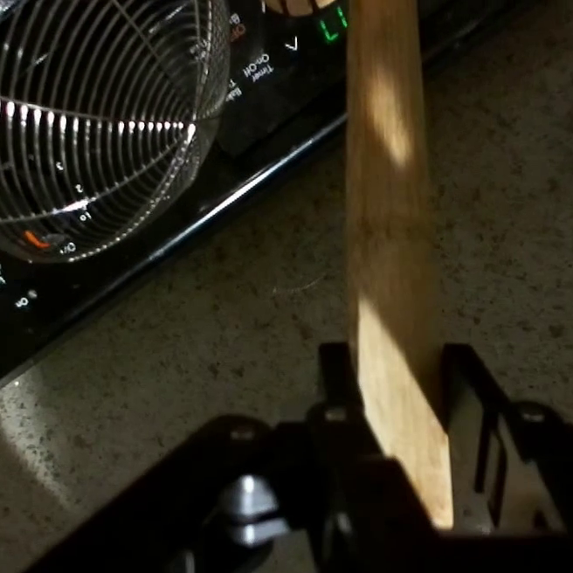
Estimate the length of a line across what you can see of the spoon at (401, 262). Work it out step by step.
Physical size ≈ 2.4 cm
Edge pixels: (346, 266), (435, 261)
Size in the image = √((435 - 346)² + (266 - 261)²) = 89 px
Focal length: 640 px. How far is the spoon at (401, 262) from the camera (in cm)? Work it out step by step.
Distance = focal length · physical size / size in the image = 640 · 2.4 / 89 = 17.3 cm
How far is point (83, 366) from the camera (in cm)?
51.4
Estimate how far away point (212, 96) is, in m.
0.39
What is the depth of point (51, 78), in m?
0.40
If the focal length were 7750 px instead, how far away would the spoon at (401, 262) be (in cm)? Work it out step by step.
Distance = focal length · physical size / size in the image = 7750 · 2.4 / 89 = 209.0 cm
